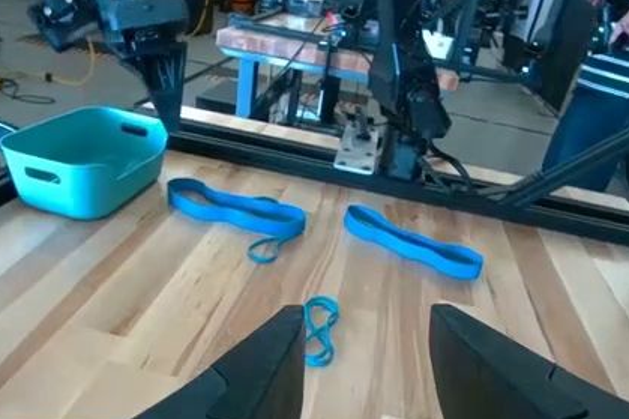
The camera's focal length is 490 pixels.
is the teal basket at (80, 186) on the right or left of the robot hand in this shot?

left

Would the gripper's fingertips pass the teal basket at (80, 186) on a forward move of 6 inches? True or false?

false

